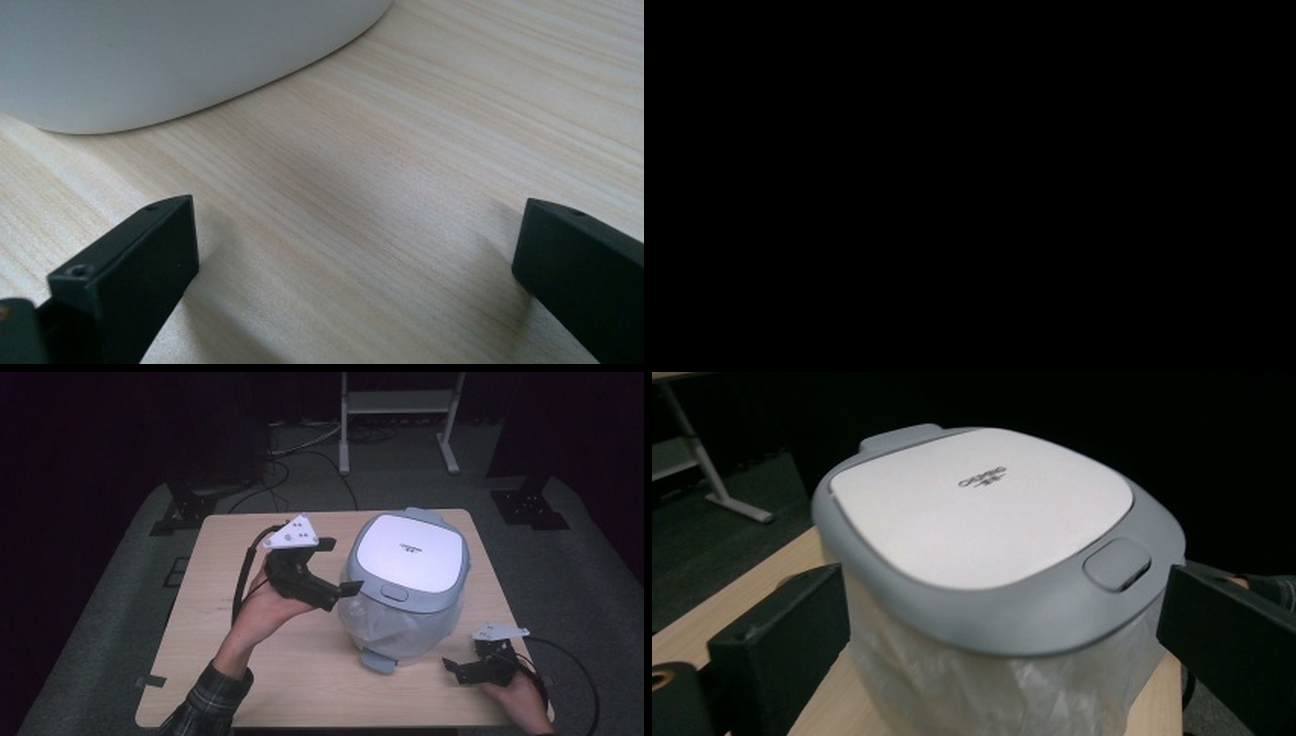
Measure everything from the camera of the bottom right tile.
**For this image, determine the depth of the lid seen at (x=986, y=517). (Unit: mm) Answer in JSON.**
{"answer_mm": 184}

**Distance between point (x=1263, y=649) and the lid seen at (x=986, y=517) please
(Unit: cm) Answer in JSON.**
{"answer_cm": 13.4}

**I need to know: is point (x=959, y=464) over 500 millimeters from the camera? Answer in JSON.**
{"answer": false}

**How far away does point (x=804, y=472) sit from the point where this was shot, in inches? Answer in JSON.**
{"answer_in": 59.2}

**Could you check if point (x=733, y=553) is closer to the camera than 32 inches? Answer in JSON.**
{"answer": false}

